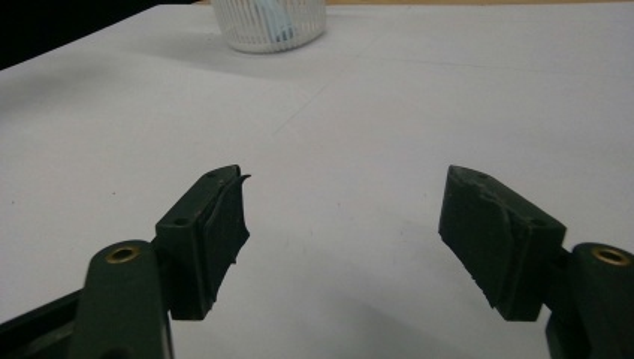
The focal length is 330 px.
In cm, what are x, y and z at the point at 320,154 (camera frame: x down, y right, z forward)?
(-1.7, 0.3, 21.2)

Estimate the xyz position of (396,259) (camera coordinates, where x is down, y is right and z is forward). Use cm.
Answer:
(3.7, 3.8, 15.0)

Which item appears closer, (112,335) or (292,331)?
(112,335)

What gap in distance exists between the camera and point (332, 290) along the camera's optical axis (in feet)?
0.470

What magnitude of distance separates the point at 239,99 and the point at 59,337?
246 millimetres

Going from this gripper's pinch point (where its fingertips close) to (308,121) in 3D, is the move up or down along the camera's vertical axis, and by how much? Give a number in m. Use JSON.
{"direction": "up", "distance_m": 0.052}

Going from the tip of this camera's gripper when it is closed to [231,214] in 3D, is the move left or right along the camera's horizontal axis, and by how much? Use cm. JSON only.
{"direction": "left", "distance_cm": 3.2}

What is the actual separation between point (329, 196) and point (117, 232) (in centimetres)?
12.6

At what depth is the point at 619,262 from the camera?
6.6 centimetres

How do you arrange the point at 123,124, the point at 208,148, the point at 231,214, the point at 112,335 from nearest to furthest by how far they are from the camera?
the point at 112,335, the point at 231,214, the point at 208,148, the point at 123,124

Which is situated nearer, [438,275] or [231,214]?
[231,214]

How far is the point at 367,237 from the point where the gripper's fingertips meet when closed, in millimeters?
55

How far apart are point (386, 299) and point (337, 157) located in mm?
97

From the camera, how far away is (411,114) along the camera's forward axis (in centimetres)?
22.9

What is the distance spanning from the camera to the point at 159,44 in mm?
438

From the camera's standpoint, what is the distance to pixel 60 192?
225 mm

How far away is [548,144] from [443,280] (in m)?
0.114

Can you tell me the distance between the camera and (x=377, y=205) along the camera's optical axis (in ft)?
0.572

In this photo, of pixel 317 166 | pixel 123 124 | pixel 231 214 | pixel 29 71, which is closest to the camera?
pixel 231 214

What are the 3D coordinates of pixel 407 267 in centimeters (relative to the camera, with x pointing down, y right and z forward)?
(3.9, 4.2, 14.7)

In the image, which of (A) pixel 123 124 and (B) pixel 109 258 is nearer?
(B) pixel 109 258

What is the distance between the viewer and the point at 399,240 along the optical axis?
0.515 feet

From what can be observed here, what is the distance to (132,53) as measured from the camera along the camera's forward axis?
1.401 ft

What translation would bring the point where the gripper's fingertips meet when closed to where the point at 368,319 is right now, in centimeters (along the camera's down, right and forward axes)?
(4.8, 1.3, 2.0)

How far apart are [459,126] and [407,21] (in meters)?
0.203

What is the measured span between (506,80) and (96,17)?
2.520ft

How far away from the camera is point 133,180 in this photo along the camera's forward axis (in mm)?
223
